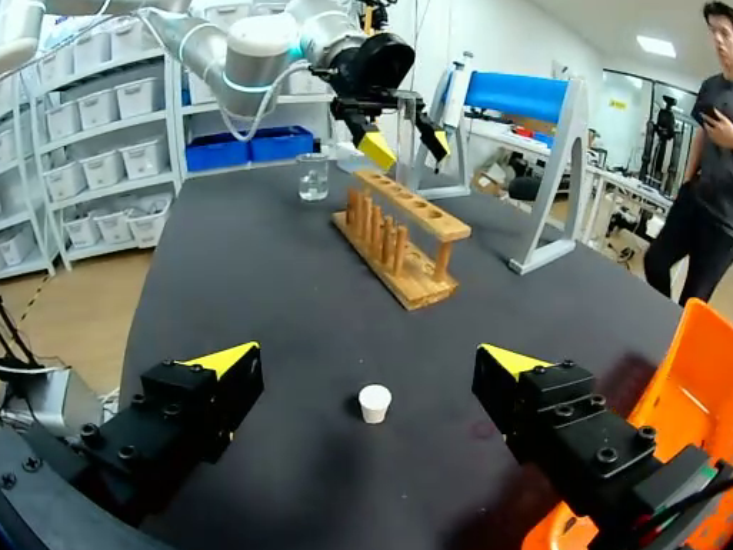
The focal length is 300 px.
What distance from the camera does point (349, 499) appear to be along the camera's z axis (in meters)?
0.154

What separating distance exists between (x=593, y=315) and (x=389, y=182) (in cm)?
33.1

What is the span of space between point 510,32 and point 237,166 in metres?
3.430

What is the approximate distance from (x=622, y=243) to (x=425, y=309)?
314.0cm

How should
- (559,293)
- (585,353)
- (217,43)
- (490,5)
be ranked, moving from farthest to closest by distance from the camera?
(490,5)
(217,43)
(559,293)
(585,353)

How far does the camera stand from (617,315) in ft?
0.940

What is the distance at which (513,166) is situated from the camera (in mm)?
3059

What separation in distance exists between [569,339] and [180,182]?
207.1 centimetres

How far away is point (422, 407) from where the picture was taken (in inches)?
8.52

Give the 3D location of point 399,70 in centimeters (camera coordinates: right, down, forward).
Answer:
(3.9, -24.3, 30.0)

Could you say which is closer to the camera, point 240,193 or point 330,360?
point 330,360

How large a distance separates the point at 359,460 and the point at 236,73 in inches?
19.25

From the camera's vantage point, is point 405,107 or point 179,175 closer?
point 405,107

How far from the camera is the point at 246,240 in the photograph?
0.430 metres

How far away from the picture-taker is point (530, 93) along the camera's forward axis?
1.061 ft

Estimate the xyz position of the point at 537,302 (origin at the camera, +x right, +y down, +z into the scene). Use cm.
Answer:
(20.6, 3.7, 32.2)

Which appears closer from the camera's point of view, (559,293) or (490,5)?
(559,293)

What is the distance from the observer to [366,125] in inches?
11.35

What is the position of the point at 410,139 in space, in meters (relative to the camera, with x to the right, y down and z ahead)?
(0.057, -0.173, 0.357)

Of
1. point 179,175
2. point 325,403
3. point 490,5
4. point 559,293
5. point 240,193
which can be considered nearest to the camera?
point 325,403

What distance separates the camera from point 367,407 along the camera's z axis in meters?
0.191

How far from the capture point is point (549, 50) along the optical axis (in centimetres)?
272.2

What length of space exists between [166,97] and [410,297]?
6.331 feet
